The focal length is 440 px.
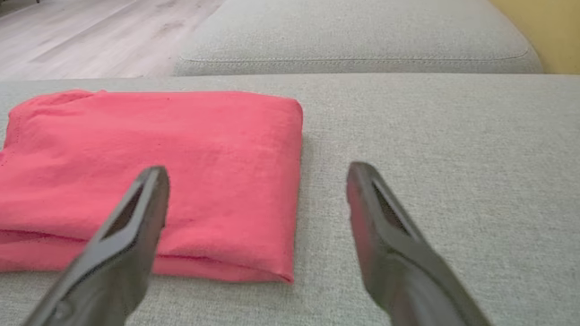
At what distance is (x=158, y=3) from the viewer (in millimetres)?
2504

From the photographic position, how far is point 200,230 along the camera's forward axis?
219 mm

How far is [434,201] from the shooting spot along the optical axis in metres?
0.265

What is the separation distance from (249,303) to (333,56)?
0.470 m

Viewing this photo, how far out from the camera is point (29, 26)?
223.6 centimetres

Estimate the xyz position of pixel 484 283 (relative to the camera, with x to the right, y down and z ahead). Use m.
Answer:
(0.091, 0.057, 0.219)

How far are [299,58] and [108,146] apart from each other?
418 mm

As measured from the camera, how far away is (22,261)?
0.222 m

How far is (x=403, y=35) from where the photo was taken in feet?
2.095

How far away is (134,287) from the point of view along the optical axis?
0.082 m

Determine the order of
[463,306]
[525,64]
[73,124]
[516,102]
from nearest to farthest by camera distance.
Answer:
[463,306]
[73,124]
[516,102]
[525,64]

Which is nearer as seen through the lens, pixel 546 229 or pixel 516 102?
pixel 546 229

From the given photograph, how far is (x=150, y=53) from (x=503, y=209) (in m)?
1.681

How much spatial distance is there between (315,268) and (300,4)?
0.629 meters

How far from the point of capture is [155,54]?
1.719 meters

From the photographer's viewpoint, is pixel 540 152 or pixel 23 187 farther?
pixel 540 152

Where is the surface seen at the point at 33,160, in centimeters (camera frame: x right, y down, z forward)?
(-15.5, -0.1, 25.5)

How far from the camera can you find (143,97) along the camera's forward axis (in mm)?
299

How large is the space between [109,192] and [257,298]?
3.87 inches

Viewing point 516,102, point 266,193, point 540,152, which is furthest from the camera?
point 516,102

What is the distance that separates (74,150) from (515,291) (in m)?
0.244

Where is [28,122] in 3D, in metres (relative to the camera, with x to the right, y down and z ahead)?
(-0.182, -0.028, 0.291)

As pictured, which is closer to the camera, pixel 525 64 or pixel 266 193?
pixel 266 193
